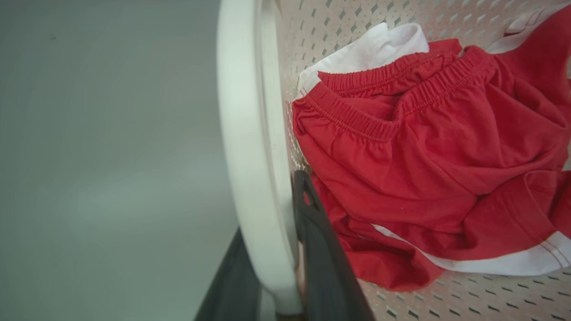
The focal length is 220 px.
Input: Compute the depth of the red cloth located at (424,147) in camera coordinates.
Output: 0.156 metres
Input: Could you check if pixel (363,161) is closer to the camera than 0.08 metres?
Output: no
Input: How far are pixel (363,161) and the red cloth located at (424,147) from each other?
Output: 0.043 metres
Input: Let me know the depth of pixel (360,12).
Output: 0.173 metres
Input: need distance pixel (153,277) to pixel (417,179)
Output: 0.358 metres
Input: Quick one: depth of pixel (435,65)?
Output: 0.160 metres
